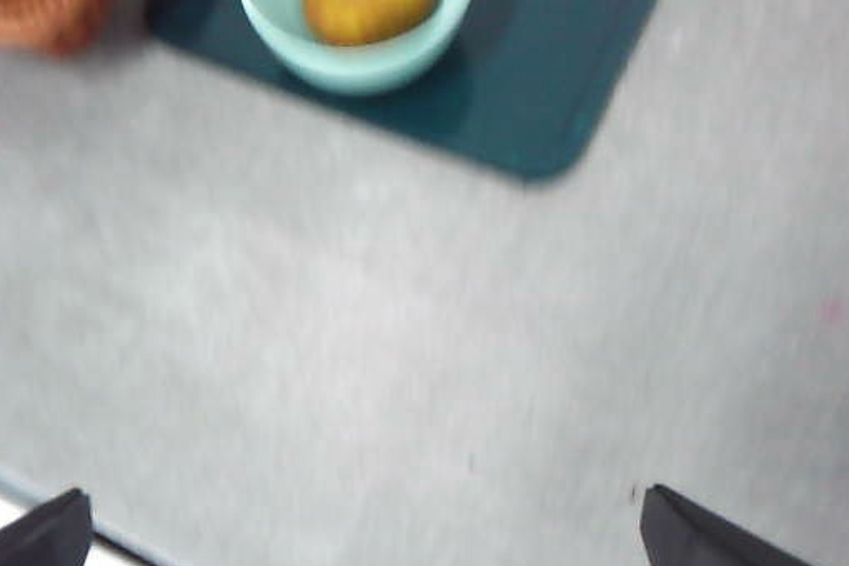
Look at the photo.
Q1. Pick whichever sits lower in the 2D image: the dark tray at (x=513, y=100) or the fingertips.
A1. the fingertips

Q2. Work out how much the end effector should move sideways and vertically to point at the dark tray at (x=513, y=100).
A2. 79 millimetres right and 41 millimetres up

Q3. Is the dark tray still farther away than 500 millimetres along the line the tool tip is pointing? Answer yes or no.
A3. no

